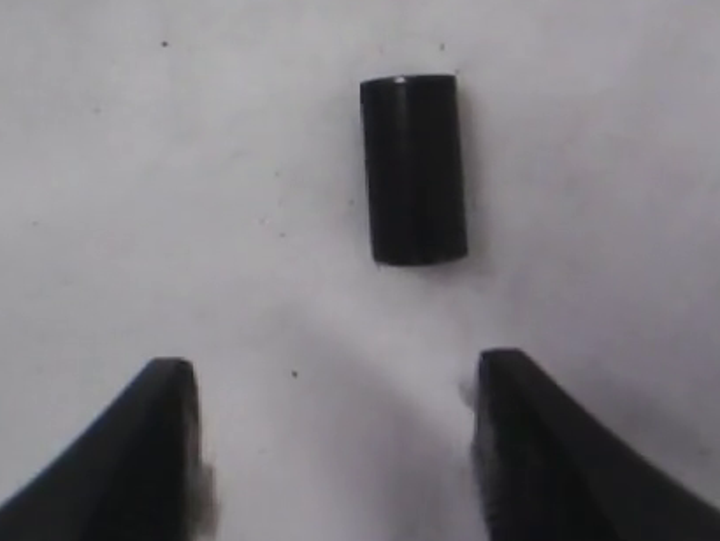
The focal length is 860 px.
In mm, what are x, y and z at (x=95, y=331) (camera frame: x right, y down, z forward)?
(-52, 12, 172)

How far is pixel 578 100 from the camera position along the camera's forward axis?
0.16 meters

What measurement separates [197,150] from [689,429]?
4.25 inches

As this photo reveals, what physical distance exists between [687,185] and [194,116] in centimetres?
9.5

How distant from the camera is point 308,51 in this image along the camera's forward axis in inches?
6.40

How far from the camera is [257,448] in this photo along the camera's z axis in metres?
0.17

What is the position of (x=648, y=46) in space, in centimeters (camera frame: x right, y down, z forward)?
(5.4, -4.2, 16.0)

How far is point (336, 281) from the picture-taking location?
0.17 meters

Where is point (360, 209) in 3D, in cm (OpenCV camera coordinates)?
(0.0, -1.2, 16.7)

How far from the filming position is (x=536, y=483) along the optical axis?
0.318 ft

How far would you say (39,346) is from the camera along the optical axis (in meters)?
0.17

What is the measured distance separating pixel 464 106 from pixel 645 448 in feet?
0.24

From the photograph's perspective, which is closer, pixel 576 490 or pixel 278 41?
pixel 576 490

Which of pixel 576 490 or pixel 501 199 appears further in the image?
pixel 501 199

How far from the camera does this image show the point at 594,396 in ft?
0.56

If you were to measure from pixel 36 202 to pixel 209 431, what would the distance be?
0.06m

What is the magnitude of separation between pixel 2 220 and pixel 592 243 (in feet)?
0.38

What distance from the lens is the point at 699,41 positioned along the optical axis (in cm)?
15.9

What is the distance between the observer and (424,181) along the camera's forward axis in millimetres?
152

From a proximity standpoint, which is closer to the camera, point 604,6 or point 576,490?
point 576,490
